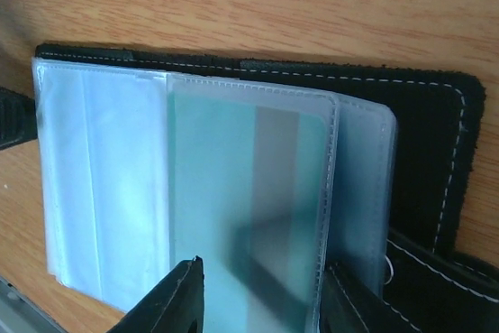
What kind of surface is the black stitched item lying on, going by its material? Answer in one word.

Wood

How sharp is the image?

The image is somewhat soft and slightly blurry.

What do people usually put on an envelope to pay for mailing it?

A postage stamp

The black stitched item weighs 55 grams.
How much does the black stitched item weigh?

The black stitched item weighs 55 grams.

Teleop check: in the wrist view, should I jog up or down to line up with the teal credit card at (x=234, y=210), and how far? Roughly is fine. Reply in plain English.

In the wrist view, the vertical jog that puts the tool tip in line with the teal credit card at (x=234, y=210) is 13 mm up.

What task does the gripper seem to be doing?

Handling a card in a wallet

